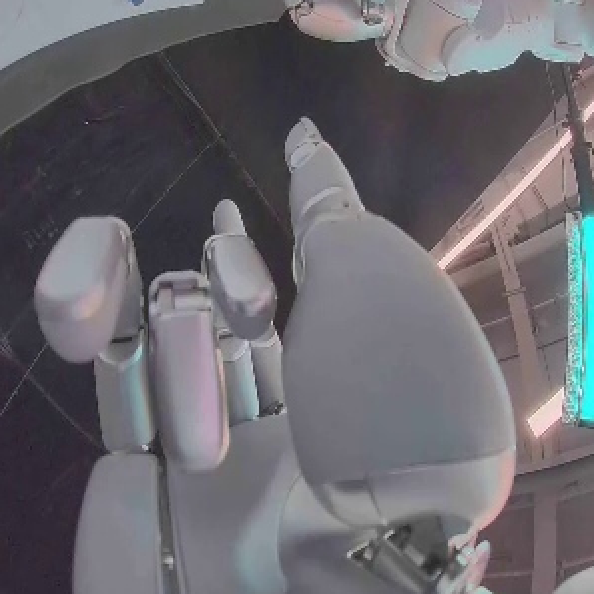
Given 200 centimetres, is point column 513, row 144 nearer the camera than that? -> yep
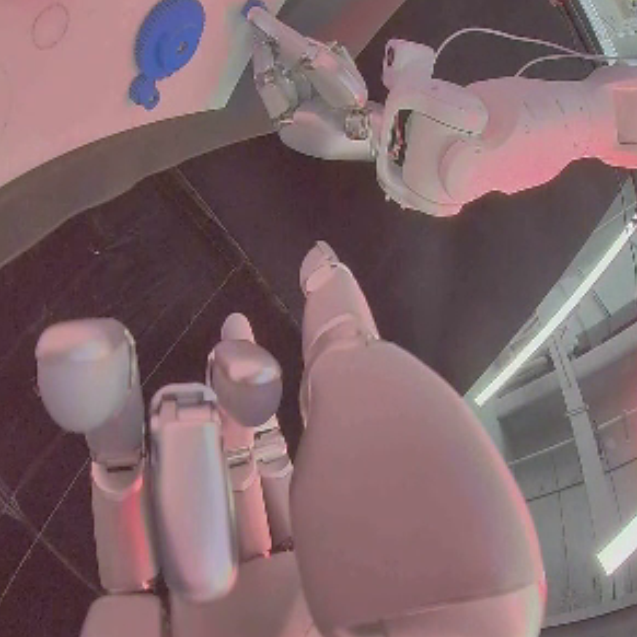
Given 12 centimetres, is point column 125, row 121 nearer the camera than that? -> nope
